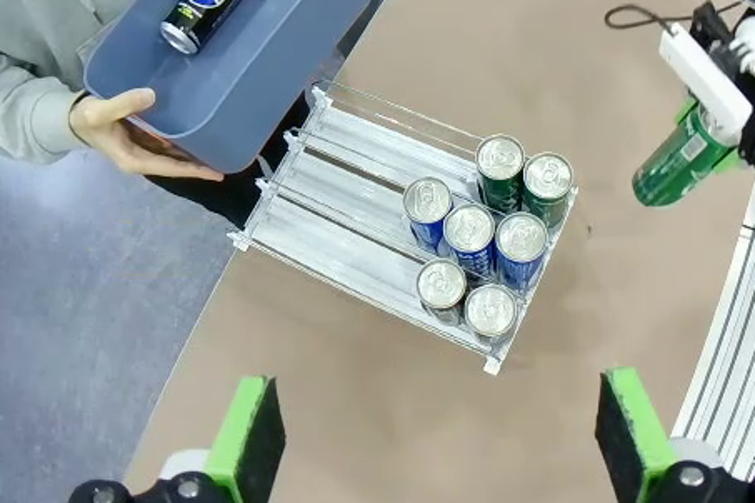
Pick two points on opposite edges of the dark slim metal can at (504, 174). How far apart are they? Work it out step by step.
Physical size ≈ 4.3 cm
Opposite edges: (479, 174), (520, 174)
Size in pixels = 520 - 479 = 41 px
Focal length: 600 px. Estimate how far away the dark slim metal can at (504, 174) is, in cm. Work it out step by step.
Depth = focal length × physical size / size in pixels = 600 × 4.3 / 41 = 62.9 cm
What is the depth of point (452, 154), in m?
0.780
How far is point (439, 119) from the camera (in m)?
0.804
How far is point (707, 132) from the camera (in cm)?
46.4
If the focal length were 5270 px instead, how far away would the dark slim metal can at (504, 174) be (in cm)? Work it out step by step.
Depth = focal length × physical size / size in pixels = 5270 × 4.3 / 41 = 552.7 cm
